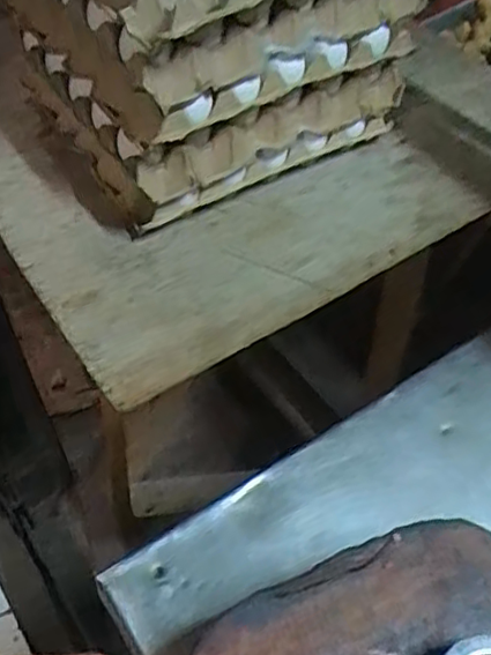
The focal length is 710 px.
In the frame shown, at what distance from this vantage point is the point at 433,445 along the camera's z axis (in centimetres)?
69.4

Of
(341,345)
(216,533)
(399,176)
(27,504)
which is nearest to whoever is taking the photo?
(216,533)

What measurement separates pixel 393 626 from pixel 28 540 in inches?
39.95

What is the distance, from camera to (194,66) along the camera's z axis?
21.04 inches

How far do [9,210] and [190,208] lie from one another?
0.569 ft

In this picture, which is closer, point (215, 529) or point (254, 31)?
point (254, 31)

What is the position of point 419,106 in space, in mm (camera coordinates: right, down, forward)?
(194, -246, 782)

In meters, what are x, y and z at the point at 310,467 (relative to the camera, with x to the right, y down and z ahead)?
(0.060, 0.129, 0.669)

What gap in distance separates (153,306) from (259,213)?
5.79 inches

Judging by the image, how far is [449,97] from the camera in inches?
30.97

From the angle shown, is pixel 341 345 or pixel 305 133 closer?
pixel 305 133

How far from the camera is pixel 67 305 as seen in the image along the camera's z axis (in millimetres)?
590

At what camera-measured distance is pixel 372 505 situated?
0.660 metres

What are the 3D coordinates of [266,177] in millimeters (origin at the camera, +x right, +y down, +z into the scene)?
(20, -143, 671)

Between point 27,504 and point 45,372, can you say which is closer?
point 27,504

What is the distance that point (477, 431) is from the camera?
70.8cm

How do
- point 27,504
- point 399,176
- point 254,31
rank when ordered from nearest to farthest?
point 254,31 < point 399,176 < point 27,504

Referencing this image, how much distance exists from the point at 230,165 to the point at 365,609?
37.1 centimetres

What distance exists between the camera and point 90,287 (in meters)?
0.601

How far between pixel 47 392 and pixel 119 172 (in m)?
0.981

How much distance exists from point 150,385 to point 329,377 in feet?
3.394

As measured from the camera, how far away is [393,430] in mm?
694

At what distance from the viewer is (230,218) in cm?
66.4
